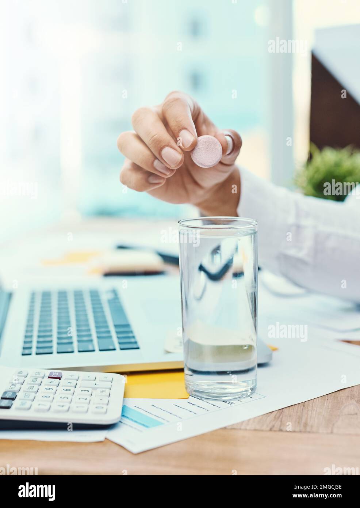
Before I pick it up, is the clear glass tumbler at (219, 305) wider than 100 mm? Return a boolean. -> false
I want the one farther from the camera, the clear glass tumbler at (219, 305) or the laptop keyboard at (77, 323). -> the laptop keyboard
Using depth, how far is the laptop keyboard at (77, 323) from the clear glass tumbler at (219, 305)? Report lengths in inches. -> roughly 8.5 in
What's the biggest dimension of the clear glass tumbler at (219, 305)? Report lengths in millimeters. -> roughly 142 mm
